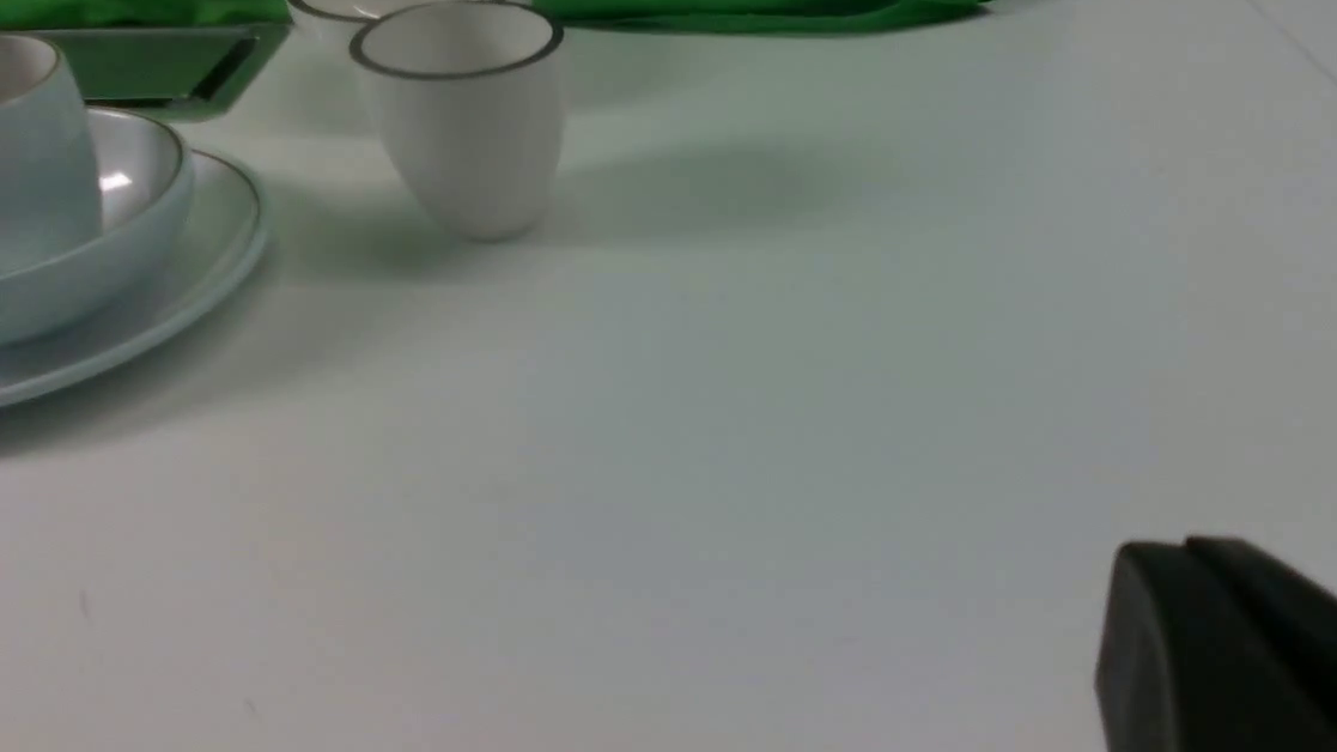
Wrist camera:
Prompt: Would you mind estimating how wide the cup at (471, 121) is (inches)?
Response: 2.7 in.

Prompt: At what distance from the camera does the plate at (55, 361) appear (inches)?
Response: 13.9 in.

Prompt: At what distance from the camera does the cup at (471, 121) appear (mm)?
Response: 389 mm.

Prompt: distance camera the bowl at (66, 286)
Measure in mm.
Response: 345 mm.

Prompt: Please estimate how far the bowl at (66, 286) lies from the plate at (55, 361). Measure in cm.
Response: 2.6 cm.

